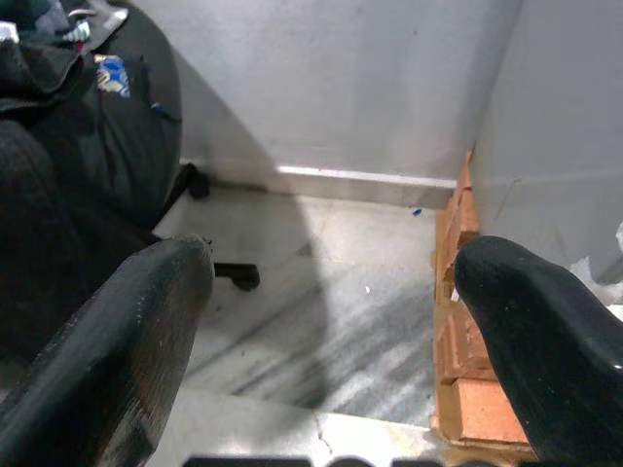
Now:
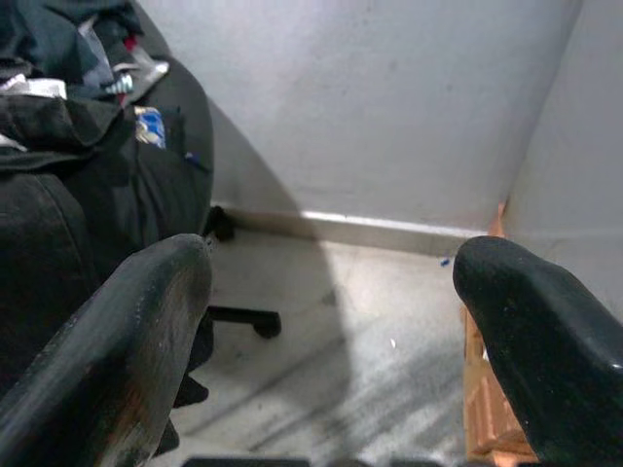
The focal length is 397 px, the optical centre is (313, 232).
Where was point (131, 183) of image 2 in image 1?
[97, 132]
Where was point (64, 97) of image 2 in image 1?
[17, 42]
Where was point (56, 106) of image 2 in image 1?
[10, 51]
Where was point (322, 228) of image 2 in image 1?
[297, 181]
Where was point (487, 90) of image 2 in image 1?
[453, 35]
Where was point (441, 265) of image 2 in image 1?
[413, 214]
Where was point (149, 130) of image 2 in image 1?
[111, 79]
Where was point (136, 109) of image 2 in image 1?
[96, 57]
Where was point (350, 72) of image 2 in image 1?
[317, 18]
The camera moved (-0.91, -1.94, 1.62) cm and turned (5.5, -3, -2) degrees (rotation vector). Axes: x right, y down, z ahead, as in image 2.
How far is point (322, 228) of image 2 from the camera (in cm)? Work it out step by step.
Match in image 1: (297, 181)
Lens distortion: small
With the camera's turn undone = (297, 181) rotated by (-5.5, 3, 2) degrees = (319, 219)
Shift in y = 219 - 228 = -9 px, too small to triangulate
Estimated depth ≈ 94.8 cm
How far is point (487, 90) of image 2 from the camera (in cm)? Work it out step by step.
Match in image 1: (453, 35)
Lens distortion: small
With the camera's turn undone = (453, 35) rotated by (-5.5, 3, 2) degrees = (477, 82)
Shift in x = 477 - 487 = -10 px
Pixels from centre = 477 - 313 = 164 px
Depth = (focal length · move right - pixels from centre · move ahead) / shift = (397 · (-0.91) - 164 · 1.62) / (-10) = (-361.27 - 265.68) / (-10) = -626.95 / (-10) = 62.7 cm
